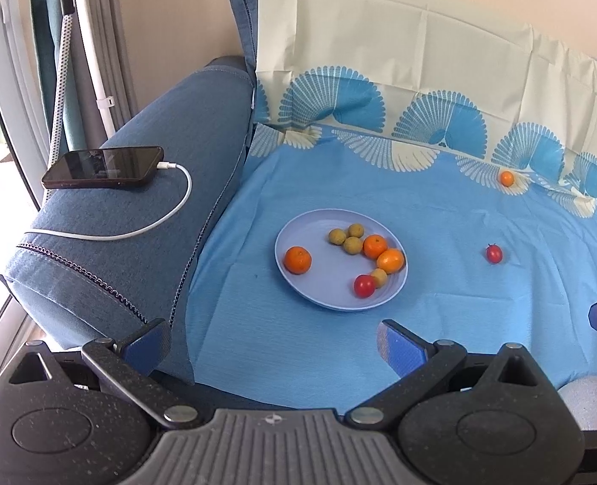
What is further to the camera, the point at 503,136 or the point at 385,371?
the point at 503,136

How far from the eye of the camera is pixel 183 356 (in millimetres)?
320

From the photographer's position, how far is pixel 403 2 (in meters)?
0.539

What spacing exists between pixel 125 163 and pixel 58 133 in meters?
0.441

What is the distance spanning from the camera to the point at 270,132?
2.282 feet

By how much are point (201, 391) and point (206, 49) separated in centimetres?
90.9

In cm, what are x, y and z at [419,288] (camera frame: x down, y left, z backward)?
(6.6, -17.9, -44.1)

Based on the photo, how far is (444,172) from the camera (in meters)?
0.666

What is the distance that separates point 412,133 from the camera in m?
0.713

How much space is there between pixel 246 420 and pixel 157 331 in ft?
0.254

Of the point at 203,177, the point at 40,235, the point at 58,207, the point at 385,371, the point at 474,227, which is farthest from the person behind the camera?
the point at 474,227

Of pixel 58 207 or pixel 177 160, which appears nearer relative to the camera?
pixel 58 207

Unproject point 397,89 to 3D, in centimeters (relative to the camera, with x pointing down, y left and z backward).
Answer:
(-35.7, -23.7, -65.5)

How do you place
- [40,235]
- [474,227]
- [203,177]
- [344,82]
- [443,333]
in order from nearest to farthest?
[40,235]
[443,333]
[203,177]
[474,227]
[344,82]

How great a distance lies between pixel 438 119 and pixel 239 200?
1.734 feet

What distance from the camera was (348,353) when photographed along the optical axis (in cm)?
36.2

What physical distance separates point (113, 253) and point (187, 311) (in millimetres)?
149

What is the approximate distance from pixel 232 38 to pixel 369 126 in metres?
0.478

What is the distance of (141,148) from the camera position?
1.135ft

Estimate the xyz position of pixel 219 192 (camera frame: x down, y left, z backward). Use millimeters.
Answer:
(-81, 128, -501)

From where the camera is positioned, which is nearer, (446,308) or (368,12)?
(446,308)

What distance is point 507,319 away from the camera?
39.9cm

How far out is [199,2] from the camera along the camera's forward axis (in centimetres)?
68.5
